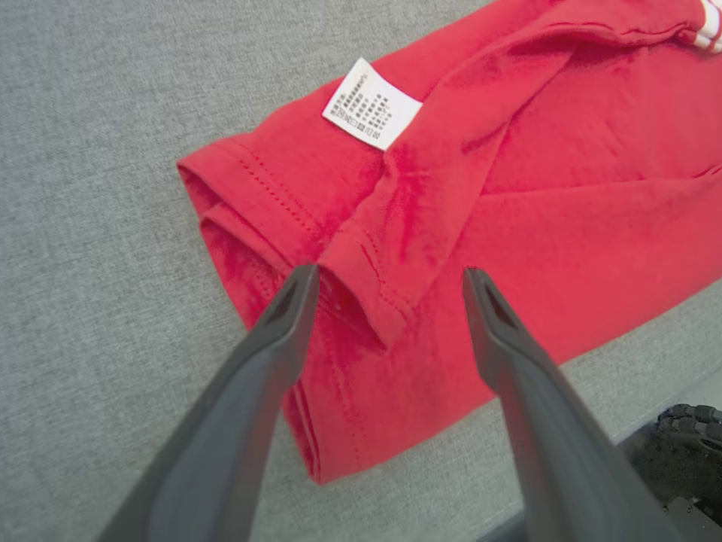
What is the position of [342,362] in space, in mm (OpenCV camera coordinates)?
(-7, 33, 135)

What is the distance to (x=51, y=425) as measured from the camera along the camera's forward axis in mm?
120

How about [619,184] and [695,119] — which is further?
[695,119]

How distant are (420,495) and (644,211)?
165 mm

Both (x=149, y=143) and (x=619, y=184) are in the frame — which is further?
(x=619, y=184)

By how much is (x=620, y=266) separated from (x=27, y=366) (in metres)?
0.24

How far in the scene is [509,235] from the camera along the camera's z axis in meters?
0.15

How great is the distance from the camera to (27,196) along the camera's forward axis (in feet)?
0.42

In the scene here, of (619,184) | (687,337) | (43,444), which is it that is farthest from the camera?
(687,337)

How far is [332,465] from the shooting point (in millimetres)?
125

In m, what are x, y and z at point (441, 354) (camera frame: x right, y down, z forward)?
(0.032, 0.033, 0.144)

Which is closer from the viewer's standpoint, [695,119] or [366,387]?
[366,387]

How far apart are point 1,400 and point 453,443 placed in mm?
160

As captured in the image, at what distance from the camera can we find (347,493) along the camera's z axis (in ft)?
0.46

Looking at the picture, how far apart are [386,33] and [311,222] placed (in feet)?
0.34

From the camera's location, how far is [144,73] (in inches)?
5.63

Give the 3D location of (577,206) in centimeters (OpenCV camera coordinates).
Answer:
(9.9, -2.9, 16.0)

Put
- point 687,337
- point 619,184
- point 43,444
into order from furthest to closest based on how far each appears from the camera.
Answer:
point 687,337 > point 619,184 > point 43,444

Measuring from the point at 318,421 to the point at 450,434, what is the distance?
2.33 inches

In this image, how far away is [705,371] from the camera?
7.63 inches

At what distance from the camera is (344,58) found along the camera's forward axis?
0.520ft

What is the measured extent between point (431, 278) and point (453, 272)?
17mm

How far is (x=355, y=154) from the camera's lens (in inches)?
5.43
